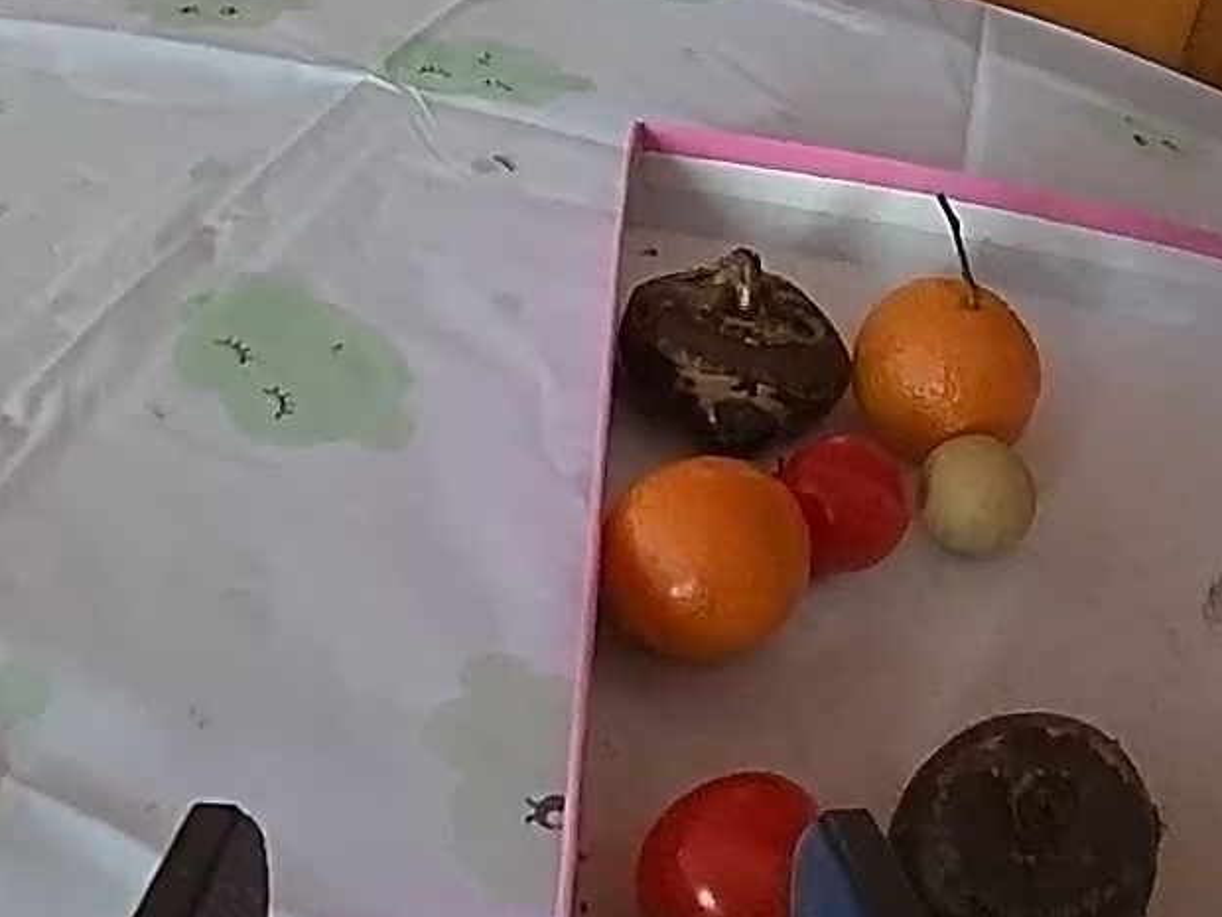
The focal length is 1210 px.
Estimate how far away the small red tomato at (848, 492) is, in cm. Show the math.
True span ≈ 2.5 cm
Endpoints: (828, 435), (873, 564)
Span in pixels = sqrt((873 - 828)^2 + (564 - 435)^2) = 137 px
Depth = focal length * true span / span in pixels = 1210 * 2.5 / 137 = 22.1 cm
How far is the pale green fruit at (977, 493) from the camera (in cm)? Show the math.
True span ≈ 2.4 cm
Endpoints: (977, 436), (977, 559)
Span in pixels = 559 - 436 = 123 px
Depth = focal length * true span / span in pixels = 1210 * 2.4 / 123 = 23.6 cm
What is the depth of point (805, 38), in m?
0.41
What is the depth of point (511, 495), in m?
0.24
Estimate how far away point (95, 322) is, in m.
0.26
